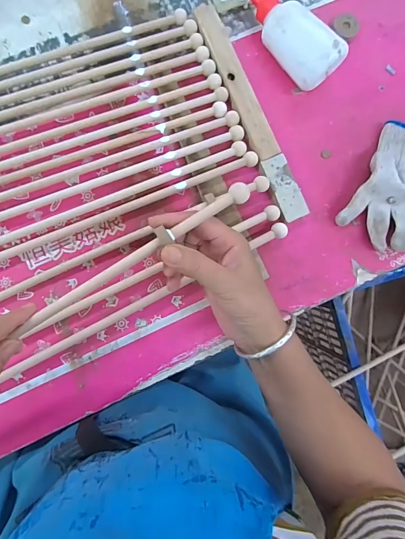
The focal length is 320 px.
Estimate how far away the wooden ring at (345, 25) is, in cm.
43.1
